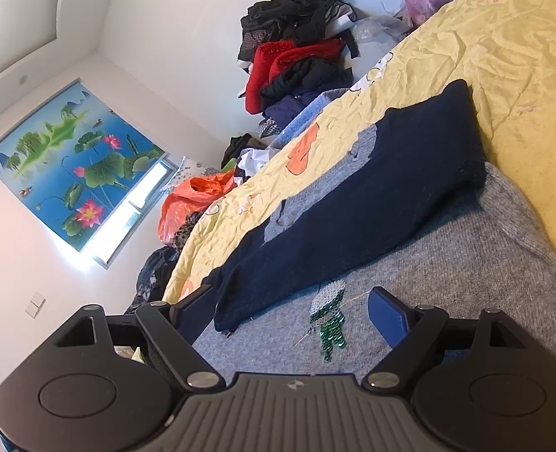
d(the orange plastic bag at (193, 198), the crumpled yellow quilt at (524, 65)) ... 1.00 m
closer to camera (the surface at (369, 54) vs the crumpled yellow quilt at (524, 65)) ... the crumpled yellow quilt at (524, 65)
measured depth of the grey knit sweater at (442, 272) ... 0.13 m
estimated depth of the lotus-pond roller blind at (76, 165) ... 2.09 m
estimated 3D distance, the grey knit sweater at (442, 272) to the lotus-pond roller blind at (76, 165) ... 2.67 m
the orange plastic bag at (193, 198) camera depth ... 1.03 m
the surface at (53, 158) z distance from camera ... 1.98 m
